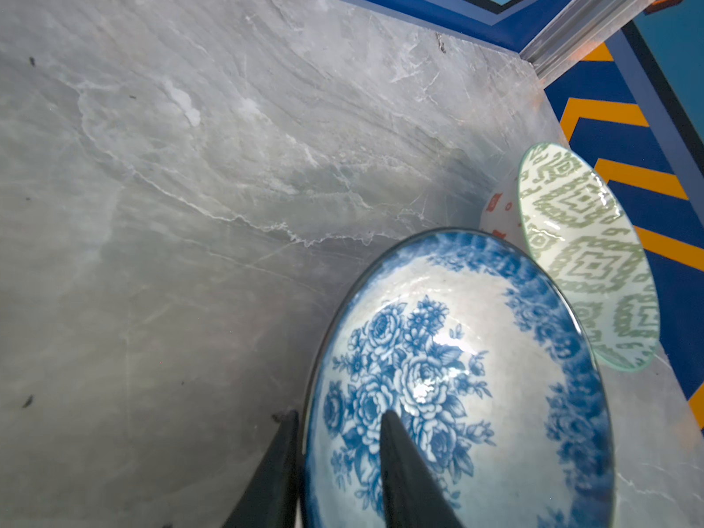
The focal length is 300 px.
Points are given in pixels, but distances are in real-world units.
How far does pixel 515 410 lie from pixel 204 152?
0.573ft

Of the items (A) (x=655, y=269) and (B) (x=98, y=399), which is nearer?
(B) (x=98, y=399)

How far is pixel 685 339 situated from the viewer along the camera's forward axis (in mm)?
336

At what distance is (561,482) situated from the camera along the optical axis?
0.370 feet

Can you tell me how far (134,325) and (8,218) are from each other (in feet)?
0.17

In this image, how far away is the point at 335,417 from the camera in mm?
110

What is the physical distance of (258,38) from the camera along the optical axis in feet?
0.55

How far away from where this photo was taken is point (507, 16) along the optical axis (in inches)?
13.21

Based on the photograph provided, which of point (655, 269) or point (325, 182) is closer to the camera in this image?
point (325, 182)

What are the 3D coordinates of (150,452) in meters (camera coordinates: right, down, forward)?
(-0.067, 0.059, 0.097)

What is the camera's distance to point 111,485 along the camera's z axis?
0.297ft

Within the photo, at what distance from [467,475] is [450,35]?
32.6cm

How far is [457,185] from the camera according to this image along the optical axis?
0.22 meters

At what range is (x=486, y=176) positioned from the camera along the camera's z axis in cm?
24.0

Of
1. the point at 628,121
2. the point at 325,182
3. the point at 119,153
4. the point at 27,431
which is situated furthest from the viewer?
the point at 628,121

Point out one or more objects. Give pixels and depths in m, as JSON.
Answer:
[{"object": "pale green bowl", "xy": [583, 247], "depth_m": 0.209}]

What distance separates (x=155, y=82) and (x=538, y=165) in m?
0.21

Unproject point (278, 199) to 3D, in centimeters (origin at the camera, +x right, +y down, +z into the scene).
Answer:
(-3.7, -3.0, 14.6)
